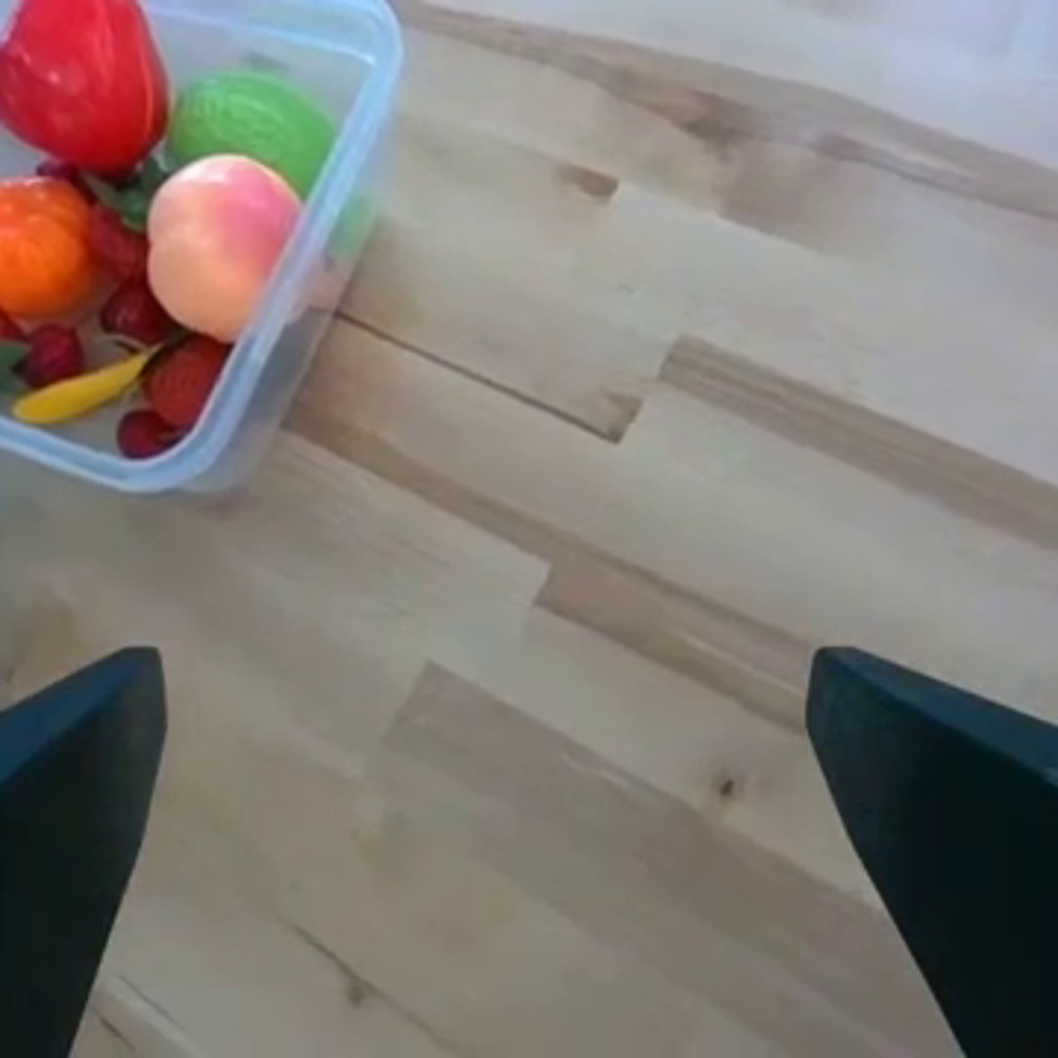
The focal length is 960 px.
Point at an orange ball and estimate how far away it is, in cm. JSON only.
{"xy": [22, 233], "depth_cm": 32.1}
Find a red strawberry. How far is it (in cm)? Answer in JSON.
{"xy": [177, 386], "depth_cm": 30.5}
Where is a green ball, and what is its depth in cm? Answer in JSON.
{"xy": [248, 116], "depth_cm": 31.0}
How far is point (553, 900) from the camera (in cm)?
27.0
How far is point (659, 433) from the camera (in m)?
0.303
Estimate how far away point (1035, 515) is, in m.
0.274
